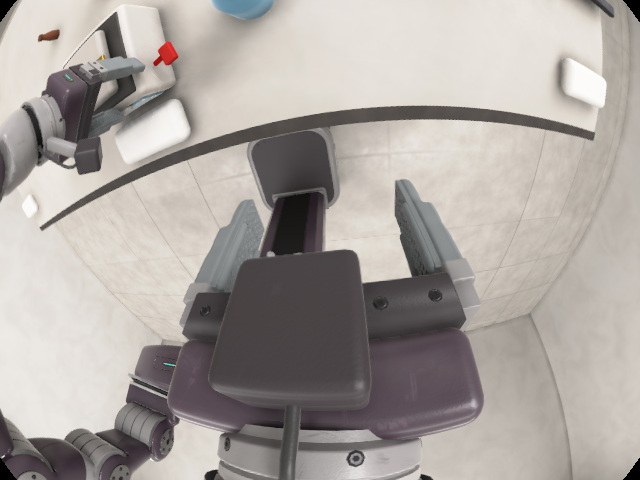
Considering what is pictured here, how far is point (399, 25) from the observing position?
0.715 ft

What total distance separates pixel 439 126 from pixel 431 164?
0.785 feet

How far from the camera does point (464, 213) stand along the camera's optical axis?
4.714 feet

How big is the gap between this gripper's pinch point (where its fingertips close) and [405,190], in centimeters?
5.5

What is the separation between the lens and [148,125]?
0.286 meters

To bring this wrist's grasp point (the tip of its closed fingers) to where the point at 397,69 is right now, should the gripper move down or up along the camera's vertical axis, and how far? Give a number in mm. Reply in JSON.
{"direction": "up", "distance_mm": 228}

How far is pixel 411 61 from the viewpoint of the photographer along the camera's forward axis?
0.835ft

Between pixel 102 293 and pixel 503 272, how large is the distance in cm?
511.9

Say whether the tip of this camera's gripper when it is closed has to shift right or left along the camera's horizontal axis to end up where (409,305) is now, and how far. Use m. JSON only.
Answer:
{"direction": "right", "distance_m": 0.023}

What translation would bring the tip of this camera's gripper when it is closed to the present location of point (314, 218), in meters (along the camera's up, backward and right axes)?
(0.062, -0.770, -0.025)

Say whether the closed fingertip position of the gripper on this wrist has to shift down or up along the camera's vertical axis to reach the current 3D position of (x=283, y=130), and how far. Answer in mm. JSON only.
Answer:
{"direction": "up", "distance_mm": 151}

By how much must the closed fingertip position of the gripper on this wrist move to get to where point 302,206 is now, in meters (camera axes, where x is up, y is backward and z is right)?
(0.123, -0.852, -0.080)

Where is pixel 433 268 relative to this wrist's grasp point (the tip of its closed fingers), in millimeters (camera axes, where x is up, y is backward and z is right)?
(-35, 70, 43)

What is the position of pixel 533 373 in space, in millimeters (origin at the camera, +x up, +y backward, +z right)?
(-1871, -1886, 2993)

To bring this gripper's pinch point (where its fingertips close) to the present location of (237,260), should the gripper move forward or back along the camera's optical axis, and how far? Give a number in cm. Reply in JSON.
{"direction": "back", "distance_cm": 3.5}

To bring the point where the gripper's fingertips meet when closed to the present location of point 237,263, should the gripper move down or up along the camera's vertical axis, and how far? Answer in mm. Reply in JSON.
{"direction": "down", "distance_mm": 36}

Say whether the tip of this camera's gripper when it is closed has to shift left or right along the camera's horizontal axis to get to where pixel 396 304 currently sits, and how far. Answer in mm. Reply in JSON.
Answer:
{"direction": "right", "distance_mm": 20}

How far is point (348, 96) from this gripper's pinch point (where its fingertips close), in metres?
0.243

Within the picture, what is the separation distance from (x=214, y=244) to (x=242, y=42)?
320 millimetres

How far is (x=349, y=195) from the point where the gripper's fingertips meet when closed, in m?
1.277
